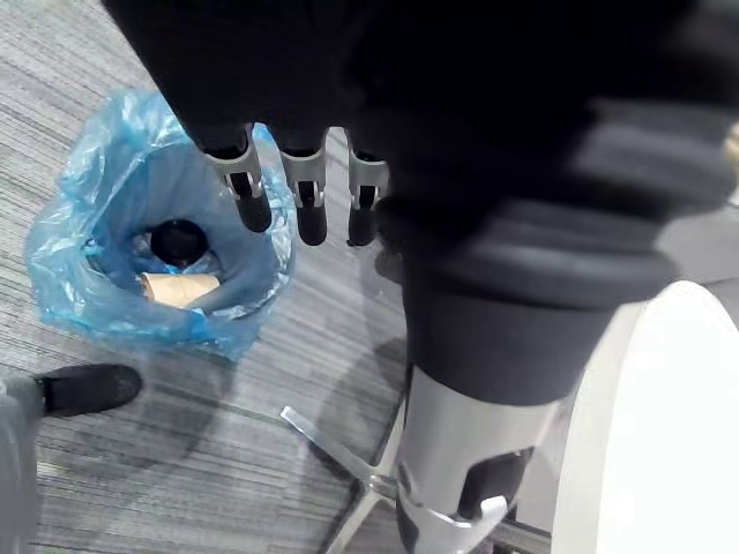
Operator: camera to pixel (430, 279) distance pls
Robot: roughly 6.4 centimetres
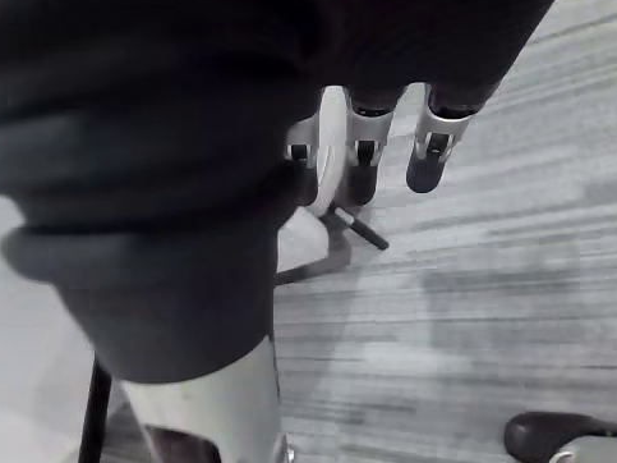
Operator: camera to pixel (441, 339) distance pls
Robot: roughly 56.0 centimetres
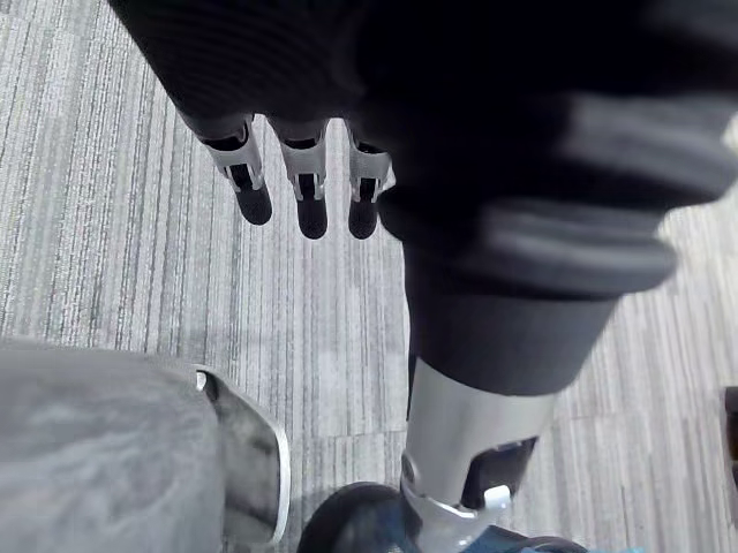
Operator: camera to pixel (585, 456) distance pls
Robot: roughly 60.9 centimetres
